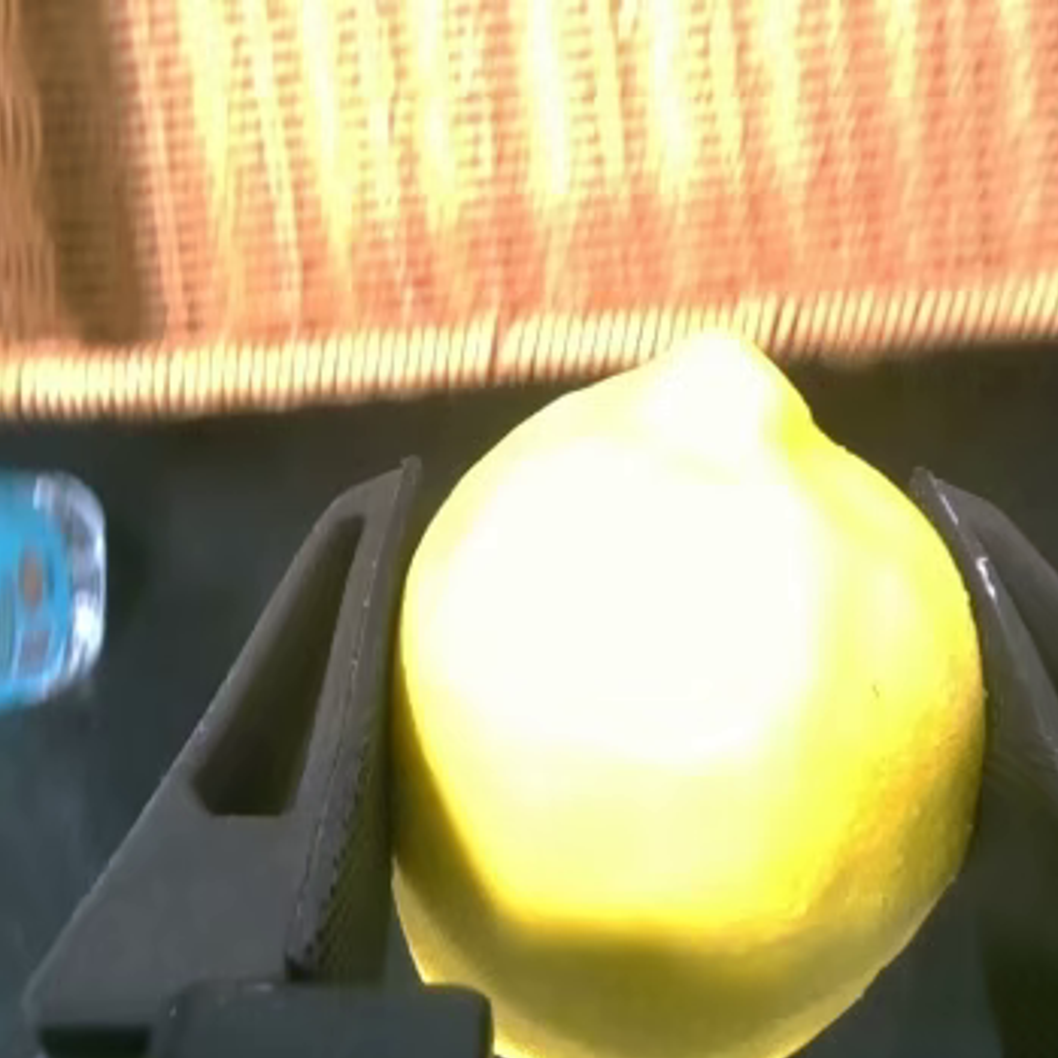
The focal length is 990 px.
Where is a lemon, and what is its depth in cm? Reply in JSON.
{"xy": [692, 701], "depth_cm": 8.7}
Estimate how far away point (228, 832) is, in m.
0.08
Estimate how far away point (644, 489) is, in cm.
9.7
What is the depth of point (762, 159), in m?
0.24
